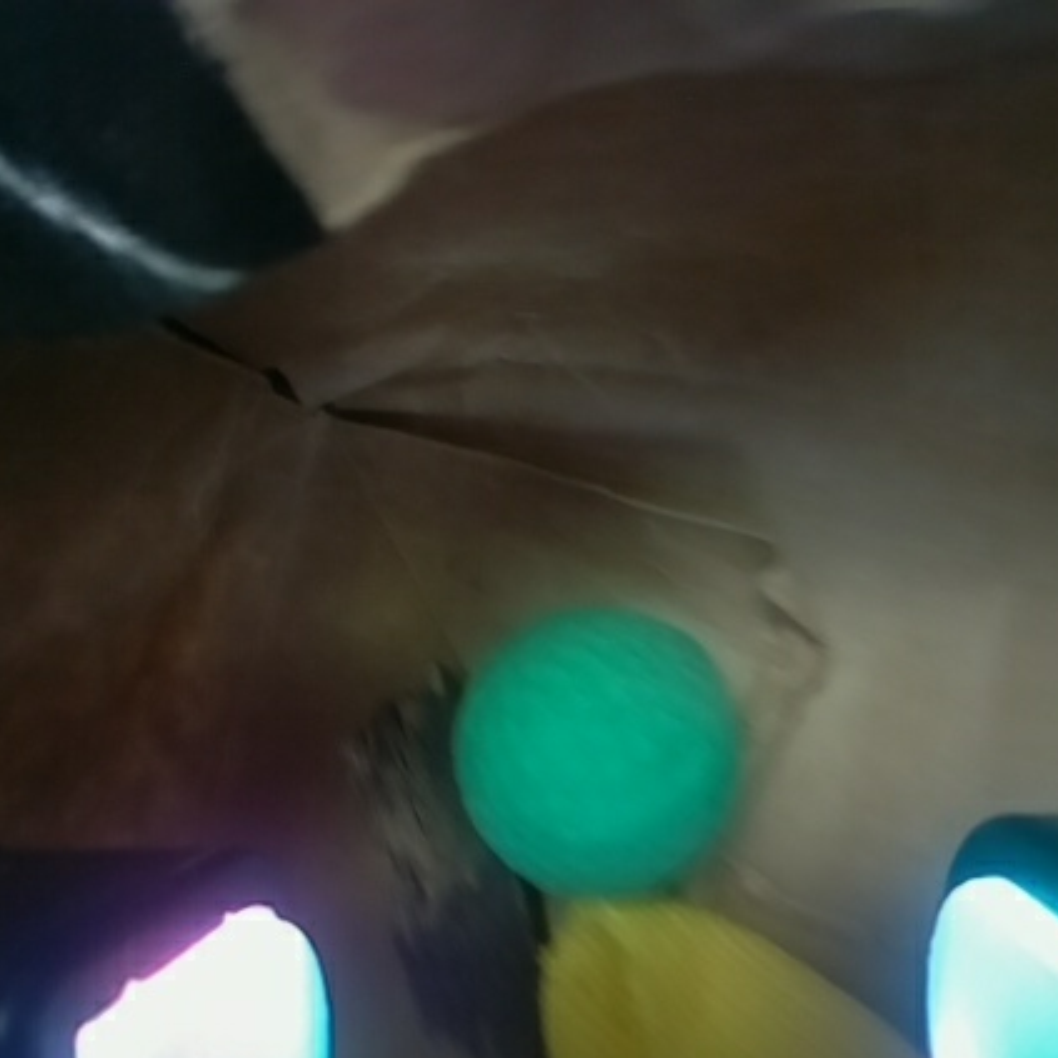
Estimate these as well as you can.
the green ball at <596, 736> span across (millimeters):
38
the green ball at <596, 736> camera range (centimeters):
10.5
